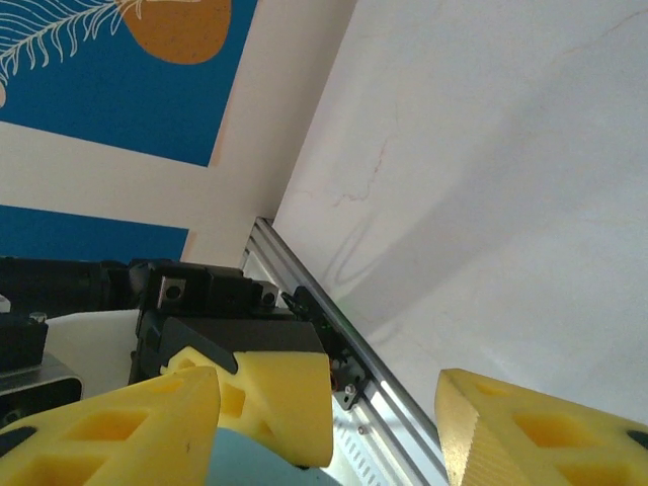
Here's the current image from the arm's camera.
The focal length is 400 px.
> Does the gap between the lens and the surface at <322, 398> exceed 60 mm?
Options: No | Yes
Yes
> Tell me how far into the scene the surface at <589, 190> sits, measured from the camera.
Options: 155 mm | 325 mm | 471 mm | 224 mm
325 mm
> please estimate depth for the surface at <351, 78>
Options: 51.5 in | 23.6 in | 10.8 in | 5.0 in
23.6 in
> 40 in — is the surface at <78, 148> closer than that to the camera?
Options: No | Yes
Yes
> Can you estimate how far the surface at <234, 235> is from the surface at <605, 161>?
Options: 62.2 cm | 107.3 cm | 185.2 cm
62.2 cm
